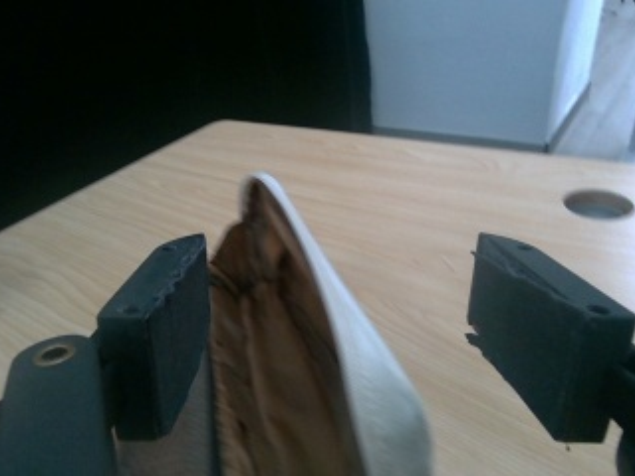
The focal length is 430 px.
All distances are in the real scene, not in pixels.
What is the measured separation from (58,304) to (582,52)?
2072mm

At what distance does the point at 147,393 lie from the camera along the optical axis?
67 millimetres

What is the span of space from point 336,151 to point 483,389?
0.358 metres

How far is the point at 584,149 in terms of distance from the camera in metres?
1.617

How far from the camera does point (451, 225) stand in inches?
14.54

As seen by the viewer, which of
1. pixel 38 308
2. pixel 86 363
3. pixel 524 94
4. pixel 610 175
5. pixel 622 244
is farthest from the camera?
pixel 524 94

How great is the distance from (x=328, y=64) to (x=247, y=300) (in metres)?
1.285

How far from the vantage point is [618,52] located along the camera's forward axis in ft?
8.148

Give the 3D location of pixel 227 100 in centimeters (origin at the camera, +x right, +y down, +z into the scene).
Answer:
(-25.2, -38.4, 119.1)

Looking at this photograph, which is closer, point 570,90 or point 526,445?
point 526,445

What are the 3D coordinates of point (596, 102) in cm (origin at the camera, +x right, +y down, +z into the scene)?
(124.8, -60.9, 196.1)

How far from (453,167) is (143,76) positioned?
2.542ft

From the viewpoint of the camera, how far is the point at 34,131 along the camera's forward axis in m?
0.743

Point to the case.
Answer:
[280,336]

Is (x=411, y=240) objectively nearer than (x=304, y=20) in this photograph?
Yes

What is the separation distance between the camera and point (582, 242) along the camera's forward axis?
32.5 cm

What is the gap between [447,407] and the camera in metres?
0.231

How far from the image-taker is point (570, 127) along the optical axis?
1.789m
